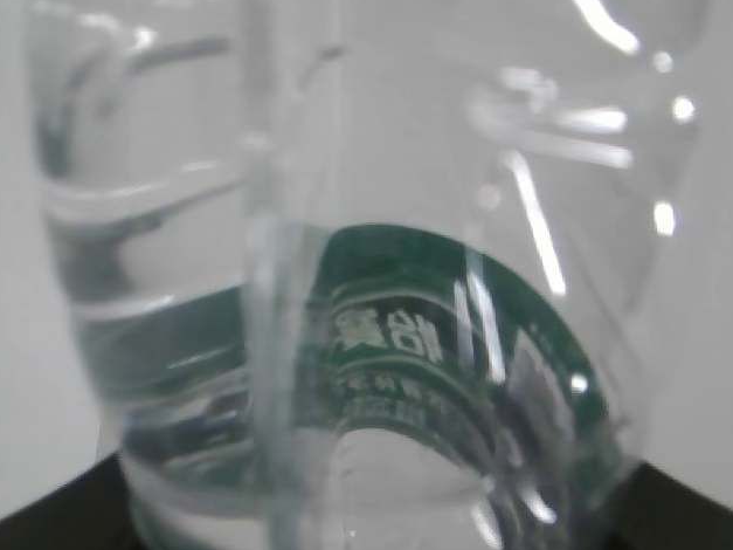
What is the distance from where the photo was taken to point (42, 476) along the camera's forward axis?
0.363m

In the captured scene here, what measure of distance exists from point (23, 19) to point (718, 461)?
1.468ft

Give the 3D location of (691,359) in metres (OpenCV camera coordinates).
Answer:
(0.166, 0.043, 0.296)

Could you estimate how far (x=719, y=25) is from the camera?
337 mm

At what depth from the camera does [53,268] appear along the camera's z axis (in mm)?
370

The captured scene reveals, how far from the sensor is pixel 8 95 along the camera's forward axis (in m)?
0.326

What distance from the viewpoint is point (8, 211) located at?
1.071ft

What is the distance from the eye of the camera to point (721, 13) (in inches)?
13.27

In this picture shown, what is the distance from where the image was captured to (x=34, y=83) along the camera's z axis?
34.9cm

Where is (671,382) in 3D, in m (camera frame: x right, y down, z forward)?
(0.156, 0.054, 0.297)

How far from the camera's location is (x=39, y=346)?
0.359 m

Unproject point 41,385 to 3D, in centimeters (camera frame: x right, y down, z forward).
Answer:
(-20.2, 6.8, 36.2)

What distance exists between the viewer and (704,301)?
0.993 ft
